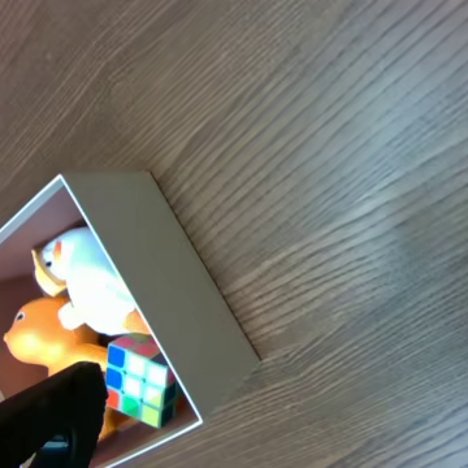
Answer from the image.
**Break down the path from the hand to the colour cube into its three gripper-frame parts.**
Left: 122 millimeters; down: 173 millimeters; forward: 173 millimeters

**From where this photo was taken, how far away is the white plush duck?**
316 millimeters

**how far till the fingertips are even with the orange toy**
209 millimeters

